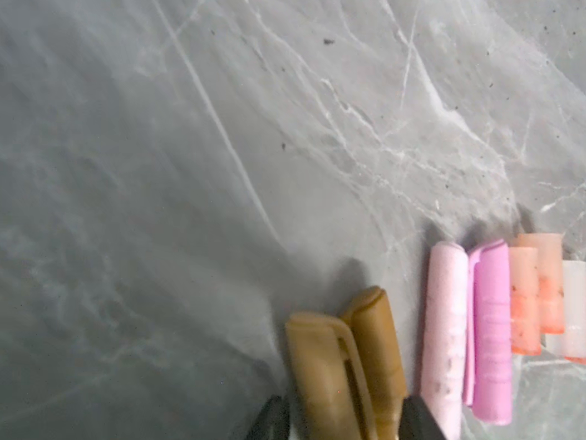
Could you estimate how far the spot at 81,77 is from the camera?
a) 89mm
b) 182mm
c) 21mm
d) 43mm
a

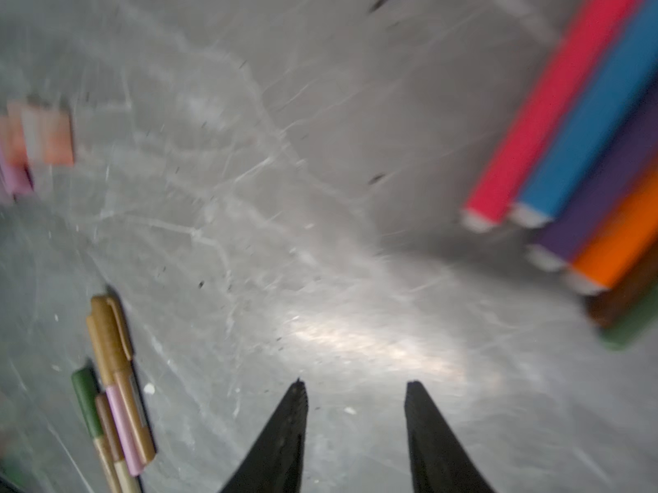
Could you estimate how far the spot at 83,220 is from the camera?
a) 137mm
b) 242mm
b

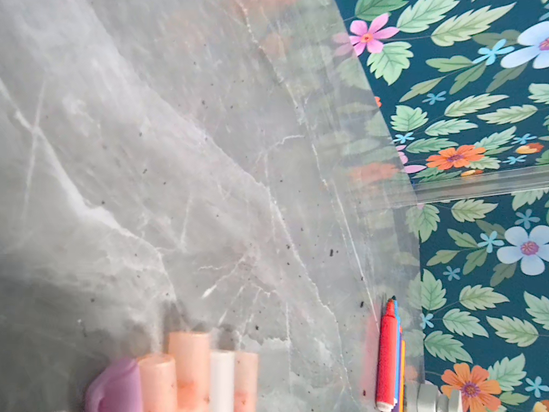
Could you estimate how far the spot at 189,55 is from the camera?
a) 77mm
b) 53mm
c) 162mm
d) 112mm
c

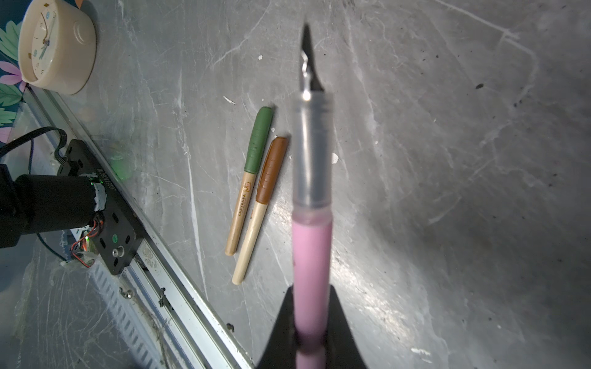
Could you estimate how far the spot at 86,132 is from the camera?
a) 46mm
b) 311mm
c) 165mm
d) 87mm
b

